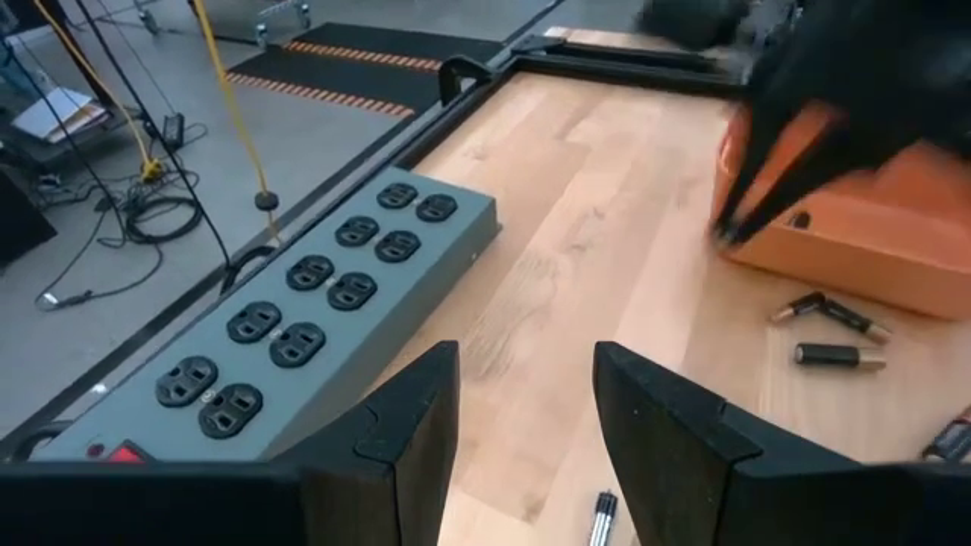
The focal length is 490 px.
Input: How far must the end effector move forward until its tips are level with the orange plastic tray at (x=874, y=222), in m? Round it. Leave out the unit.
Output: 0.29
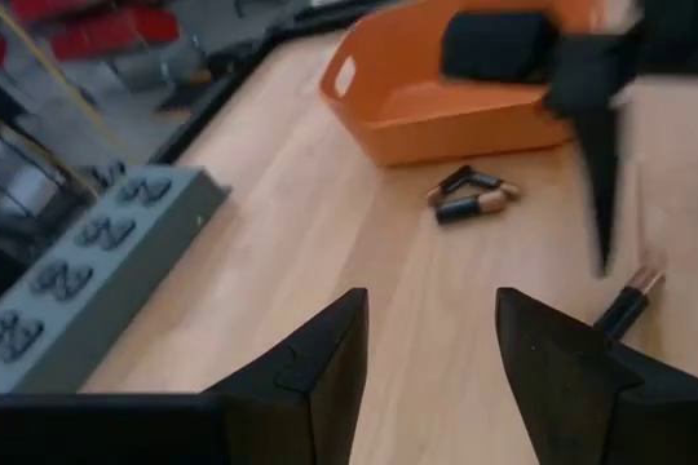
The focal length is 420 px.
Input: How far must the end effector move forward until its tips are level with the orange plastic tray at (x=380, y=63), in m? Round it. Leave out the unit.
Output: 0.32
